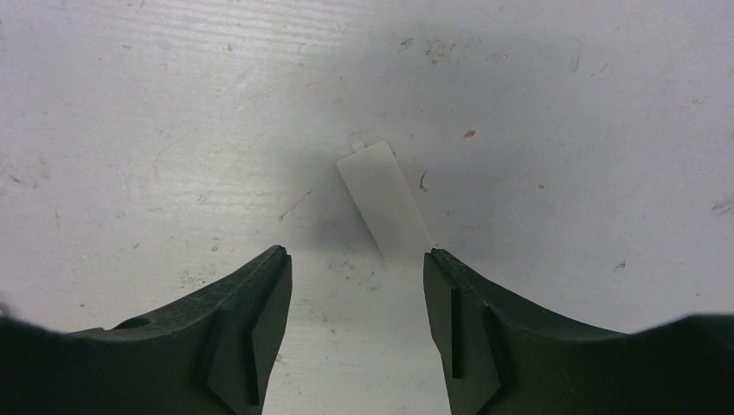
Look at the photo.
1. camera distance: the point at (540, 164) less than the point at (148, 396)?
No.
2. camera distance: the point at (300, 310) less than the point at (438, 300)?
No.
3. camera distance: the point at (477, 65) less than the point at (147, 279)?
Yes.
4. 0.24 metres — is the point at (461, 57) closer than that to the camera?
Yes.
